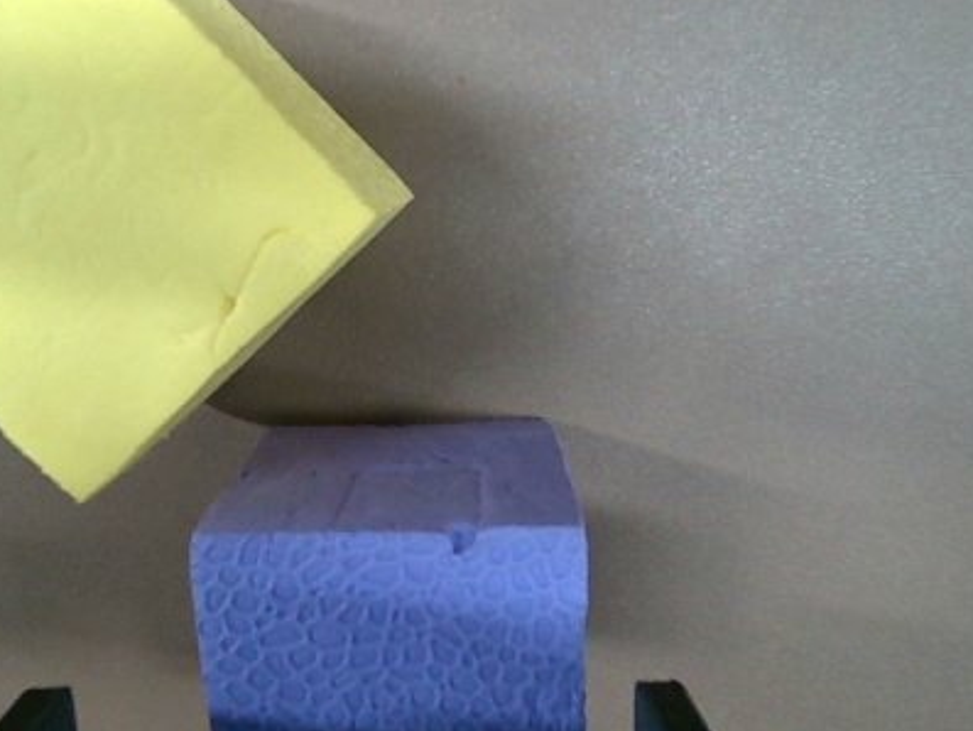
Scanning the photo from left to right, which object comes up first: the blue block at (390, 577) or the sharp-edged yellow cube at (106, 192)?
The sharp-edged yellow cube.
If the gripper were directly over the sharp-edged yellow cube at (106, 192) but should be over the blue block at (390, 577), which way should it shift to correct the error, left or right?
Right.
